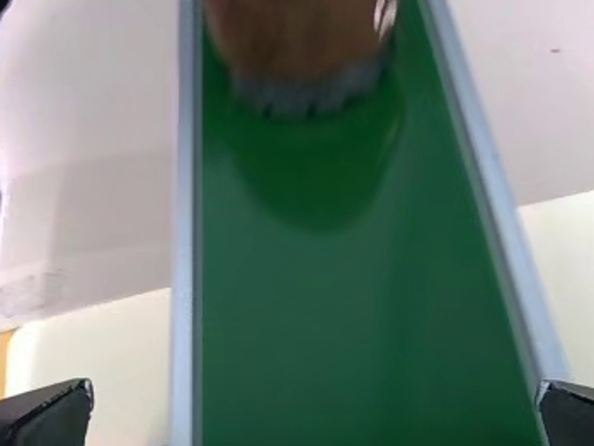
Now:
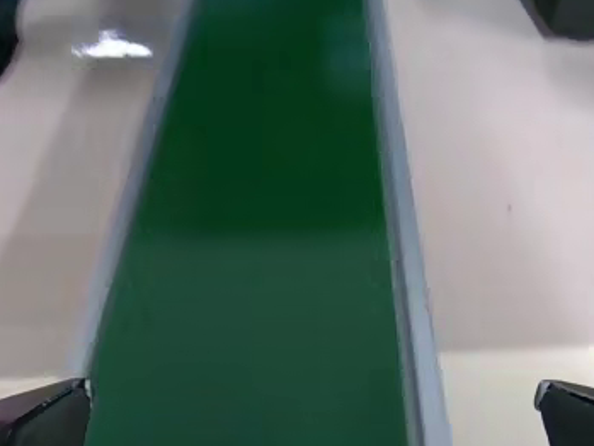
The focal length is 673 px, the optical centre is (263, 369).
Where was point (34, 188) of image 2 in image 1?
[73, 111]
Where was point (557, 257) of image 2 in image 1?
out of view
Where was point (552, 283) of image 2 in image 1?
out of view
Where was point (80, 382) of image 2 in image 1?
on the gripper
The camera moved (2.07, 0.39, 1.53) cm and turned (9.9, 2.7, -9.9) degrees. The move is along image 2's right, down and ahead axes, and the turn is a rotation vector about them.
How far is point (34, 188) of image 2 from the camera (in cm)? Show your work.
In image 1: (73, 111)
Lens distortion: small
Without the rotation = (73, 111) rotated by (-9.9, -2.7, 9.9) degrees = (85, 205)
Shift in x = 85 - 34 = 51 px
Pixels from centre = 85 - 263 = -178 px
Depth = (focal length * move right - pixels from centre * move ahead) / shift = (673 * 2.07 - (-178) * 1.53) / 51 = (1393.11 - (-272.34)) / 51 = 1665.45 / 51 = 32.7 cm
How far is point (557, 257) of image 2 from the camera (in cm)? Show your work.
In image 1: out of view, so can't triangulate
Estimated depth ~ 27.7 cm
